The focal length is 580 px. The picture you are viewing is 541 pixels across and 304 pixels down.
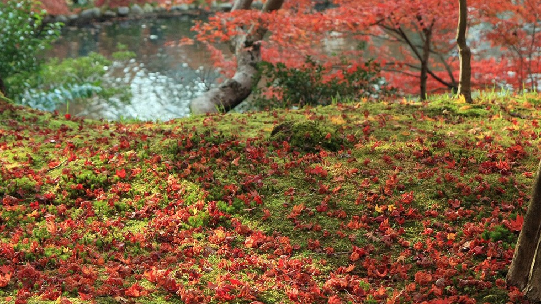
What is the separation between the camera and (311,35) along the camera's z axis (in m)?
14.1

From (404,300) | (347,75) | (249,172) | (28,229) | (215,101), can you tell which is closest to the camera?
(404,300)

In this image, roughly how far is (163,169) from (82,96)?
8.74 meters

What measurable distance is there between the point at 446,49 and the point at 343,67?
8603 mm

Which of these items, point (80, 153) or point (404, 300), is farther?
point (80, 153)

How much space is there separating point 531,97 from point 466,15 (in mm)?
1728

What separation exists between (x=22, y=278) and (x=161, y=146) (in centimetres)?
262

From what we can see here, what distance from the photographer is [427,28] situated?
11295mm

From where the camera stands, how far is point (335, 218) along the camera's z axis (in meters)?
4.93

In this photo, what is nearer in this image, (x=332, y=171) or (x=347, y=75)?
(x=332, y=171)

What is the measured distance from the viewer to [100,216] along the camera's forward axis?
202 inches

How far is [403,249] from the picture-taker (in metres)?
4.45

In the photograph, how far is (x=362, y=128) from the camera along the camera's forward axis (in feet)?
22.0

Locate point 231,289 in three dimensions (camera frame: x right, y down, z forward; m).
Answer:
(-0.26, 0.94, 3.90)

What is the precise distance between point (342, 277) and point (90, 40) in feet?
66.1

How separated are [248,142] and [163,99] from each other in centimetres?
998

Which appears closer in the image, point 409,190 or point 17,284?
point 17,284

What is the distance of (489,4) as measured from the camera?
418 inches

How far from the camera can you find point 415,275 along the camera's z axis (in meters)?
4.02

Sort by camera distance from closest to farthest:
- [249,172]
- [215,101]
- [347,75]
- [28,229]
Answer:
[28,229]
[249,172]
[347,75]
[215,101]

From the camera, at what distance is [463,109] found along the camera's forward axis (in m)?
7.26

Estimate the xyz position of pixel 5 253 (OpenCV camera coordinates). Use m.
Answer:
(-2.07, 0.79, 4.39)

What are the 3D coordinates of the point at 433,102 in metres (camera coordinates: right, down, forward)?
(2.10, -0.63, 7.70)
